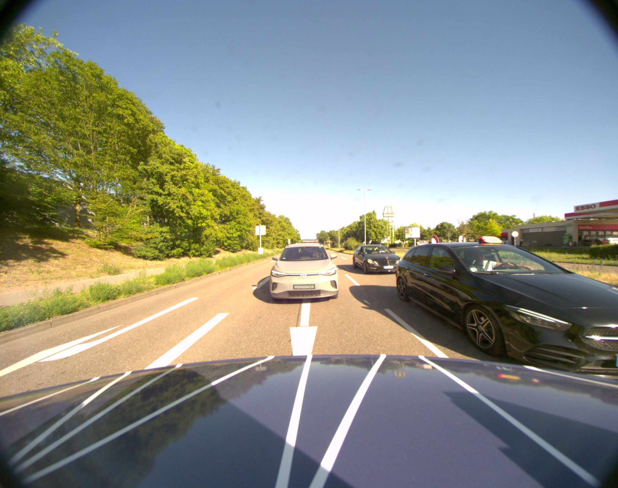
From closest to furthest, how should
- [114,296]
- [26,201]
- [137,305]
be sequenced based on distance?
[114,296] → [137,305] → [26,201]

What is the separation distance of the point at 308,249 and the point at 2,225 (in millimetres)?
15498

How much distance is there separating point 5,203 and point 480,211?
3522 inches

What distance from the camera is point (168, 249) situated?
51.3 feet

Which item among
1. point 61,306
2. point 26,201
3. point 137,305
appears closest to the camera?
point 61,306

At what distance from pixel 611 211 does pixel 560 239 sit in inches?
404

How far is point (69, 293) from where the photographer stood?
23.8 feet

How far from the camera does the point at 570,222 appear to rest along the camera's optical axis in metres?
34.5

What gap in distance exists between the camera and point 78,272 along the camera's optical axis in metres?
9.89

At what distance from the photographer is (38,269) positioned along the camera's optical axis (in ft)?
28.1

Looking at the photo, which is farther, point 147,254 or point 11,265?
point 147,254

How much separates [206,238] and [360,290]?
56.6 ft

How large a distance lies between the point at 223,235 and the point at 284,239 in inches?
2143

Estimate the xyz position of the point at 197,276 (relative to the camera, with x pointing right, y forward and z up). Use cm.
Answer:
(-539, 1034, -144)

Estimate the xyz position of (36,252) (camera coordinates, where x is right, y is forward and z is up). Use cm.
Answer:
(-1263, 1001, -31)

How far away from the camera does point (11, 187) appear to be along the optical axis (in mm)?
9288

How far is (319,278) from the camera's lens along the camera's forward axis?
18.1ft

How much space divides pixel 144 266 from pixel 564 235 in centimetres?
5523

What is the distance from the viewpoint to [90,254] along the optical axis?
1207 cm

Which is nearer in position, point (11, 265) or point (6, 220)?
point (11, 265)

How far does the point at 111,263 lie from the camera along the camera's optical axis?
12.1 metres

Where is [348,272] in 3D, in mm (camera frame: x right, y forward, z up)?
(2242, 12651, -1507)

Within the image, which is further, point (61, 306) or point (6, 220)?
point (6, 220)
